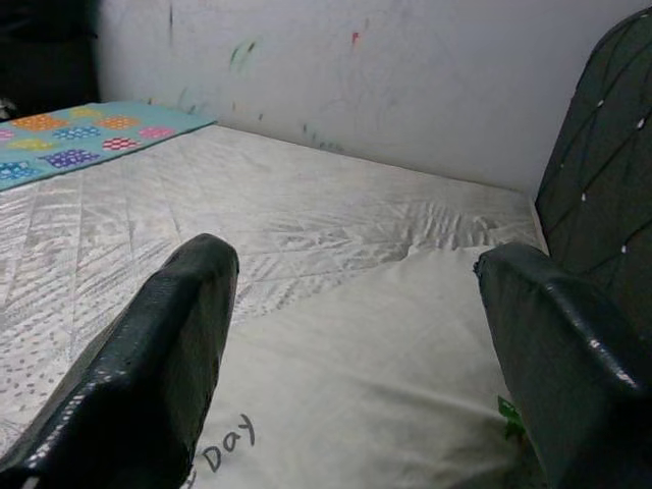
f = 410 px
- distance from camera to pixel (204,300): 2.9 inches
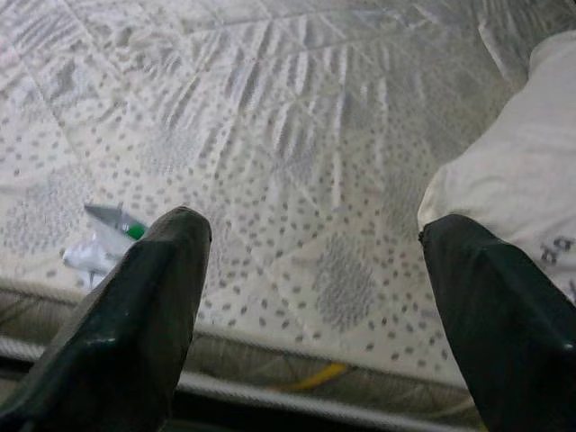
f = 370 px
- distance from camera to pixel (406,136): 22.0 inches
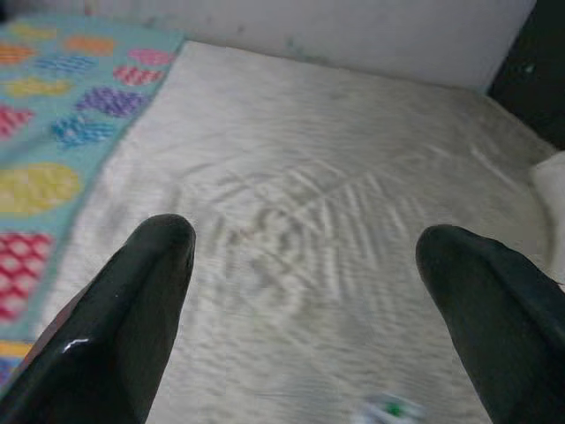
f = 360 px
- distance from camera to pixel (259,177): 28.5 inches
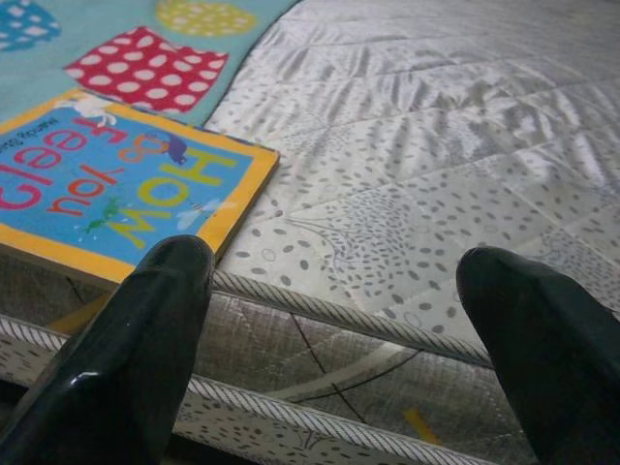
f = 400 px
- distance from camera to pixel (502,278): 3.4 inches
